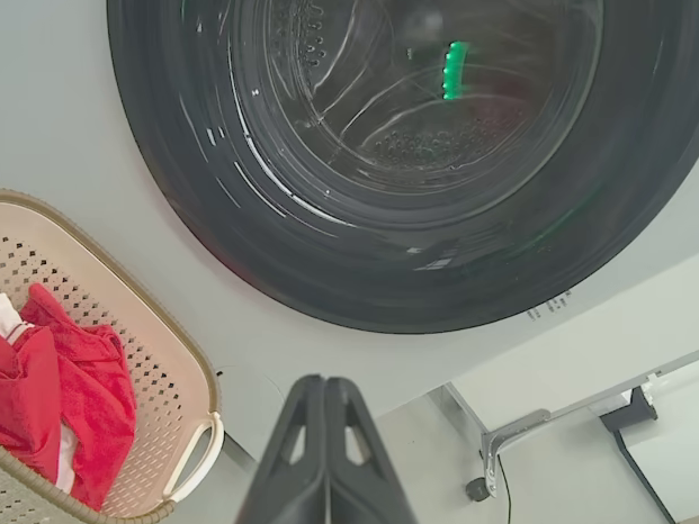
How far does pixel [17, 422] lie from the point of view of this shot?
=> 39.2 centimeters
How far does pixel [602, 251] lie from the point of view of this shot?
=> 40.7 centimeters
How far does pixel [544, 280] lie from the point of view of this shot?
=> 42.1 centimeters
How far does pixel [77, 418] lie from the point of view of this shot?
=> 46.5 centimeters
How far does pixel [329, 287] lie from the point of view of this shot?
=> 46.0 centimeters
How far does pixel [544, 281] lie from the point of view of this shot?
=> 42.1 centimeters
